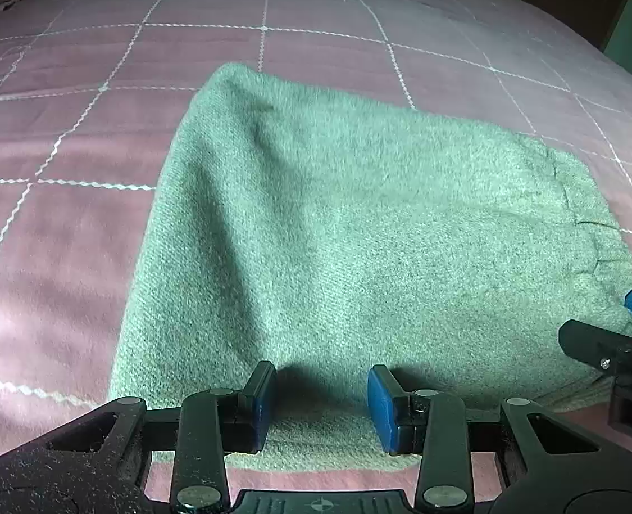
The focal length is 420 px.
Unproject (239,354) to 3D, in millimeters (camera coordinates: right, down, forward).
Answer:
(-31, 39, 167)

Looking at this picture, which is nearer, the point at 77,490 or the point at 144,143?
the point at 77,490

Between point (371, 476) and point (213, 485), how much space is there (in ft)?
0.337

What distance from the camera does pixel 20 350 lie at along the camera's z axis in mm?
173

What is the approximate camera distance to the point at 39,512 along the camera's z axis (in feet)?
0.154

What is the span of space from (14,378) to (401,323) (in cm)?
19.2

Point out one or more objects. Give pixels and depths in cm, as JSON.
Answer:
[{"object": "grey-green pants", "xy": [349, 233], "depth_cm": 22.0}, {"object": "pink bedspread", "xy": [41, 139], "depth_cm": 28.6}]

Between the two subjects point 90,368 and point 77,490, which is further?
point 90,368

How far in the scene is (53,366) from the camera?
173 millimetres

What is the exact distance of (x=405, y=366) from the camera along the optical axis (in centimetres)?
17.4

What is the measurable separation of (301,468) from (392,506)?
97 mm

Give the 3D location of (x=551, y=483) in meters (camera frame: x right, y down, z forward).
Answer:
(0.042, 0.040, 0.058)

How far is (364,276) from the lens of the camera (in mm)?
202

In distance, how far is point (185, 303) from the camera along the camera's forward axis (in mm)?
170

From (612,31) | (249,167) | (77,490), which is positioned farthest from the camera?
(612,31)

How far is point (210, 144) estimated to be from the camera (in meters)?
0.248

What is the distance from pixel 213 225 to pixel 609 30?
10.808ft

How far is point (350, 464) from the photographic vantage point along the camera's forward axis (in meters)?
0.149
